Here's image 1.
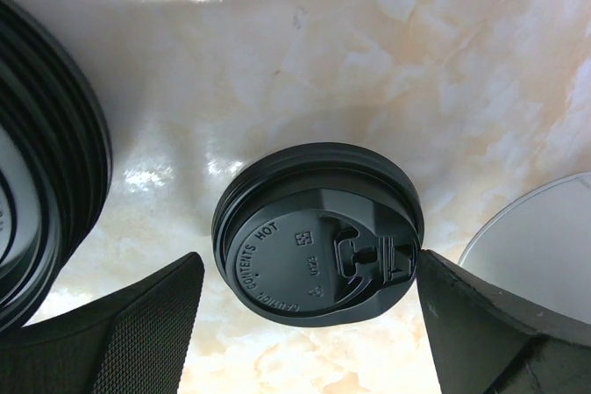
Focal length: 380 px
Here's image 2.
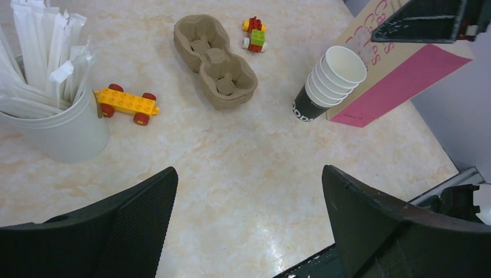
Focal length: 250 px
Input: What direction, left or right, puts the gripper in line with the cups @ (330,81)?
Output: To reach the cups @ (330,81), the hand has to go right.
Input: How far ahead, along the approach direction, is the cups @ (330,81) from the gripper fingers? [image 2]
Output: Along the gripper's pointing direction, the cups @ (330,81) lies ahead of the fingertips by 0.298m.
